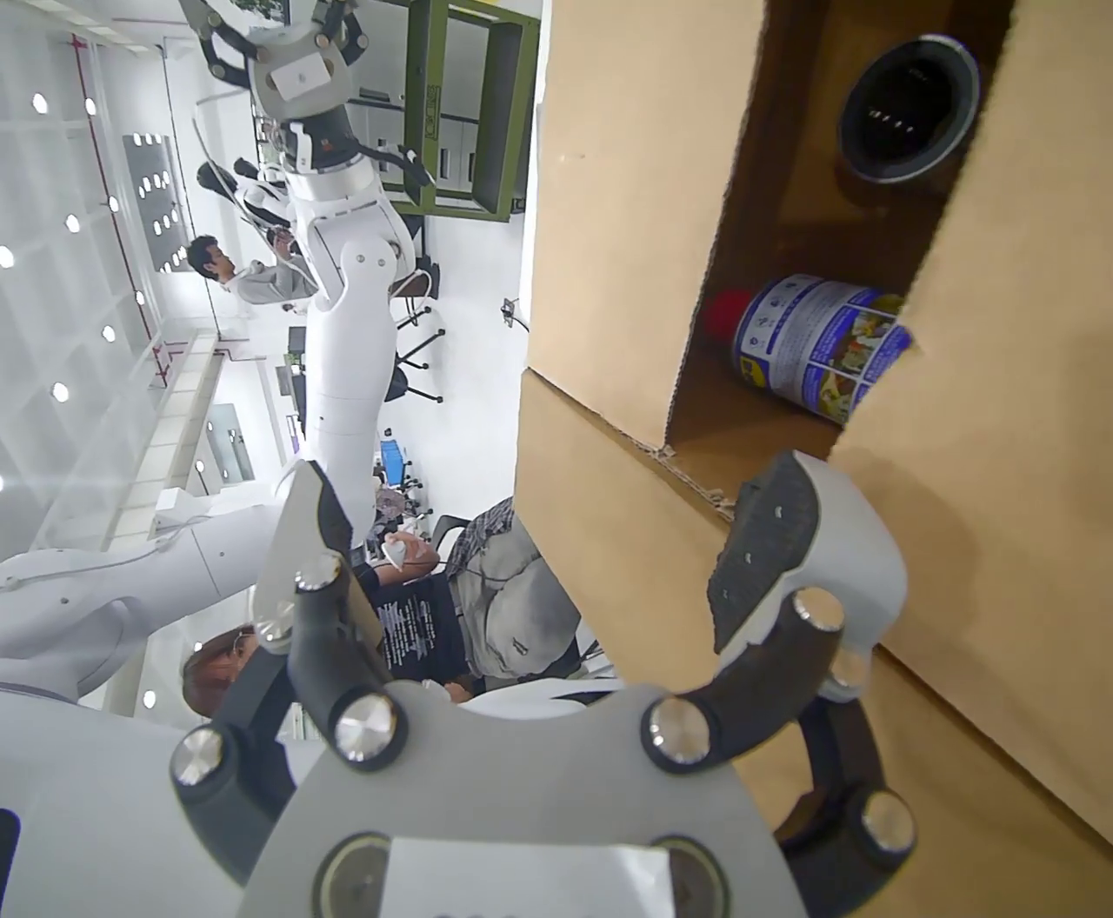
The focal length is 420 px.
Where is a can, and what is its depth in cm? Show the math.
Position in the image: (809, 345)
Edges: (778, 394), (828, 281)
Apparent size = sqrt((828 - 778)**2 + (394 - 281)**2) = 124 px
Physical size ~ 6.1 cm
Distance = focal length * physical size / apparent size = 420 * 6.1 / 124 = 20.7 cm
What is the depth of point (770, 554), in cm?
7.8
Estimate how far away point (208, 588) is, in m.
0.433
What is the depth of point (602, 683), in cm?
57.5
